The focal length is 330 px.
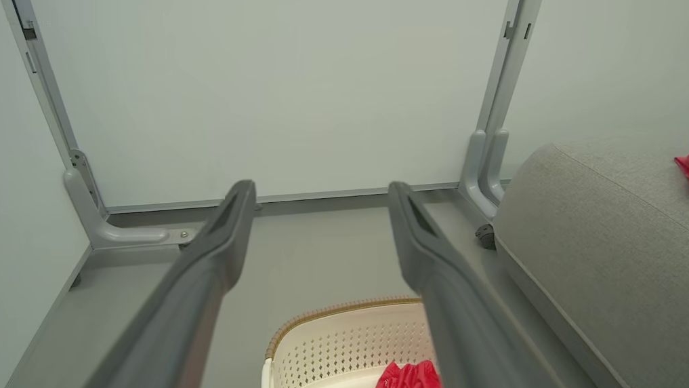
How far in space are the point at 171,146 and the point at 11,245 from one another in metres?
0.35

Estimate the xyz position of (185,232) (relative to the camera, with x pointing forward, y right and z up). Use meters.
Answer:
(0.706, -0.351, -0.086)

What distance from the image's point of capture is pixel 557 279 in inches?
22.45

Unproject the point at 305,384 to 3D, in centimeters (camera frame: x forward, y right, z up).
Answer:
(52.2, -6.1, -29.6)

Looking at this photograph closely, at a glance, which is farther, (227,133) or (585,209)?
(227,133)

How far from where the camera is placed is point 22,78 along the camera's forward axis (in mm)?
447

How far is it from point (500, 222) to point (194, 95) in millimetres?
685

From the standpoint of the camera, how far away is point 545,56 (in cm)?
80.7

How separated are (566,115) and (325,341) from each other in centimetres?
85.9

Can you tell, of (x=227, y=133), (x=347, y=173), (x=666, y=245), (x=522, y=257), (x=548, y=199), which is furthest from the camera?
(x=347, y=173)

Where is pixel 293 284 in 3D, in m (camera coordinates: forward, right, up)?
(0.714, -0.109, -0.194)

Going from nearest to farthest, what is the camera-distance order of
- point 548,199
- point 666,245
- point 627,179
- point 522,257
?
point 666,245
point 627,179
point 548,199
point 522,257

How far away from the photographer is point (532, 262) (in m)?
0.62

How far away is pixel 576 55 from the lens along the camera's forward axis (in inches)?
32.46

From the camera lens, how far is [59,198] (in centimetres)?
54.2

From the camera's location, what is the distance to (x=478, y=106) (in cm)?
84.3

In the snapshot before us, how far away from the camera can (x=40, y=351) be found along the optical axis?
0.54m

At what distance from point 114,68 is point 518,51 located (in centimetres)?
88.6

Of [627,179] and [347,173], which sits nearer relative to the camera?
[627,179]

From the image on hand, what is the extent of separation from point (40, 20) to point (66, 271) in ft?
1.53

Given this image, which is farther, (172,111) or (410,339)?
(172,111)

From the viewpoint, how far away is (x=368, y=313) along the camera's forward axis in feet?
1.68

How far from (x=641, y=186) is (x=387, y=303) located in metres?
0.39
